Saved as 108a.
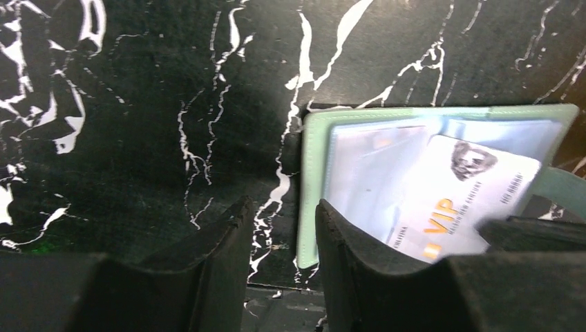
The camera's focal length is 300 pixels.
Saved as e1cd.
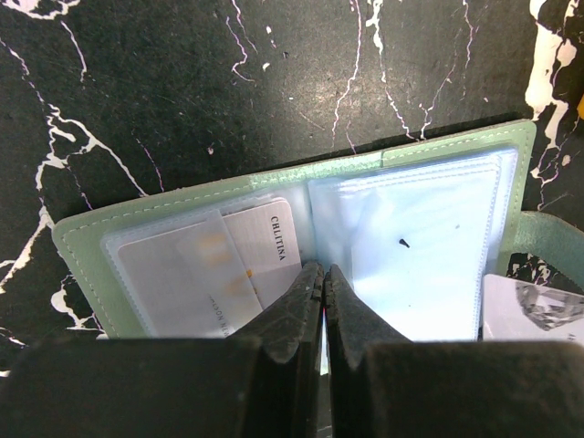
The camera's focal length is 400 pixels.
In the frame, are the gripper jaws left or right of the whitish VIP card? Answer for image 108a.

Left

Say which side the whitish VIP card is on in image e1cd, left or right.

Right

